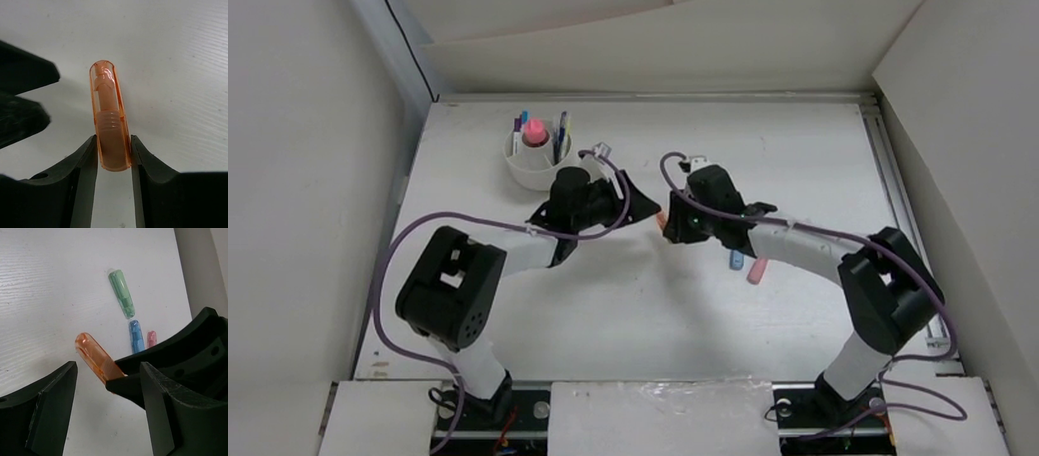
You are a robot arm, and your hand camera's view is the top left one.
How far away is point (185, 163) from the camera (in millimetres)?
188

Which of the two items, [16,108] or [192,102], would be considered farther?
[192,102]

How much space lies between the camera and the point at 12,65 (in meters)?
0.131

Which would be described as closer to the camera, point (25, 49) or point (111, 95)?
point (111, 95)

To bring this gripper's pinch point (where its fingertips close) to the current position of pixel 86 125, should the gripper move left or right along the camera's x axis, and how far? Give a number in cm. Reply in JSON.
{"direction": "left", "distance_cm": 3.3}

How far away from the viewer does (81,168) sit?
0.083 m

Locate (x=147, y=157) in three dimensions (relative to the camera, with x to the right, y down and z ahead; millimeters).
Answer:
(17, 22, 95)

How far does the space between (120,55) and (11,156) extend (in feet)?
0.694

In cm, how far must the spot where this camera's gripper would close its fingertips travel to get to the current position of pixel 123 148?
1.3

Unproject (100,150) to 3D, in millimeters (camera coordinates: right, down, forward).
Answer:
(-10, 27, 141)

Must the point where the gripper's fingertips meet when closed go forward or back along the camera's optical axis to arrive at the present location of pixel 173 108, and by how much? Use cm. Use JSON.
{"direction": "forward", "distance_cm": 3.6}

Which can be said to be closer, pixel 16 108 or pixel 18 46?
pixel 16 108

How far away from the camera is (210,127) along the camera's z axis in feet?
0.574

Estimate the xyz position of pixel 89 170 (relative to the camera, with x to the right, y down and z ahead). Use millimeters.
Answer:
(-12, 29, 97)

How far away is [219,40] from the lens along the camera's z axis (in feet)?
0.536

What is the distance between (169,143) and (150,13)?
0.131 m

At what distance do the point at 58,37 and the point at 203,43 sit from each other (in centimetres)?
15.8

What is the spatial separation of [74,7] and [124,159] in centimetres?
17.5

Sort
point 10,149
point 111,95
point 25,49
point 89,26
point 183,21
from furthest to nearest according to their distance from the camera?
point 10,149, point 25,49, point 89,26, point 183,21, point 111,95

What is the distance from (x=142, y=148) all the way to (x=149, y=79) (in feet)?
0.321

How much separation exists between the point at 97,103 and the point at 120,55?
8.0 centimetres

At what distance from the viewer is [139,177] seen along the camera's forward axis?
0.070m

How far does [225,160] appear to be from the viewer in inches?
6.85

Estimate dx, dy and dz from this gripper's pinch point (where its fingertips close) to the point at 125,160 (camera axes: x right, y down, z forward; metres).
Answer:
(0.007, 0.014, -0.010)

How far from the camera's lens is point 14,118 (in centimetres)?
8.7

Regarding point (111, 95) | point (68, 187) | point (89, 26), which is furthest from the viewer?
point (89, 26)

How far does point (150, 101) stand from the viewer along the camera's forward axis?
193 mm
